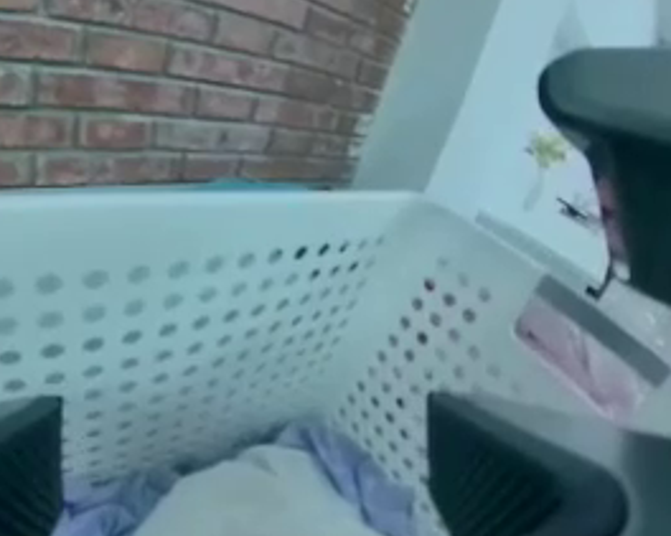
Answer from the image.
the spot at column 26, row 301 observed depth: 10.3 cm
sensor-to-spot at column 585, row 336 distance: 18.7 cm
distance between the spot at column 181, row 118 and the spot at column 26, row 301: 51.2 cm
